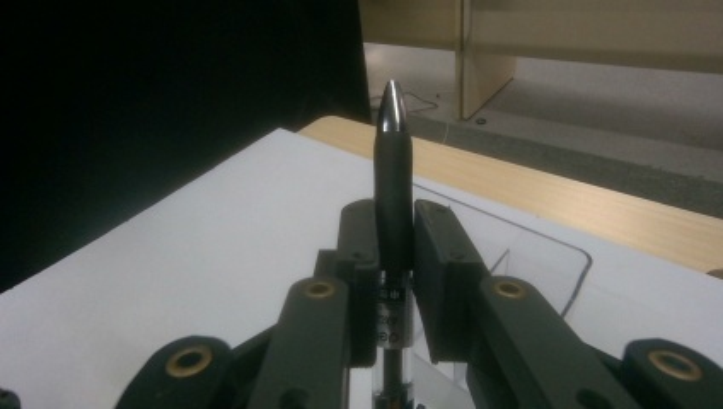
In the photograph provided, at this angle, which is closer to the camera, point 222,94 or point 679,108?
point 222,94

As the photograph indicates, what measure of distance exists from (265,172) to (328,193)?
0.352ft

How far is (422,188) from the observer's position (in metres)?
0.412

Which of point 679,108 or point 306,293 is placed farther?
point 679,108

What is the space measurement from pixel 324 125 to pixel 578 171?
121.5cm

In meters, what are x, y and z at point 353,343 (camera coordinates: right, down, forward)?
(-0.001, 0.027, 0.071)

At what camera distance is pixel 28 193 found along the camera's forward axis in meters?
0.687

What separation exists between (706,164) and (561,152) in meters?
0.475

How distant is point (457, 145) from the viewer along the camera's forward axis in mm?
1680

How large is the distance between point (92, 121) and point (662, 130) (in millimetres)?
1986

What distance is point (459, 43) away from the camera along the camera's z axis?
1.612 m

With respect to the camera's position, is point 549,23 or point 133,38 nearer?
point 133,38

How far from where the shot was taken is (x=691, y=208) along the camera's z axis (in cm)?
120.4

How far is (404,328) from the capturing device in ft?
0.284

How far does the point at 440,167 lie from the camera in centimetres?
47.3

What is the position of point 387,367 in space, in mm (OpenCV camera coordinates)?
(6, 38, 86)

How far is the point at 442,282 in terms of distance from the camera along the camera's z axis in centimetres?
6.9

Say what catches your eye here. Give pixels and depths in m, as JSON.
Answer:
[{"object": "glossy black pen", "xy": [393, 162], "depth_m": 0.087}]
